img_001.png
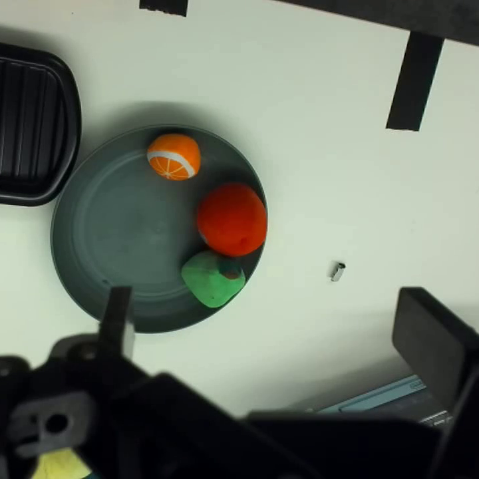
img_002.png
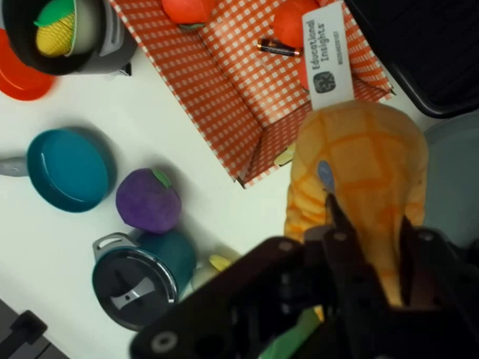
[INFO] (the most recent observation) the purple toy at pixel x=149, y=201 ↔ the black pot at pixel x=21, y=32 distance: 22.2cm
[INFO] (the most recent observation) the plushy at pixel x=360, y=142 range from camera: 16.4cm
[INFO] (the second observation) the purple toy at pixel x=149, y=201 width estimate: 7.2cm
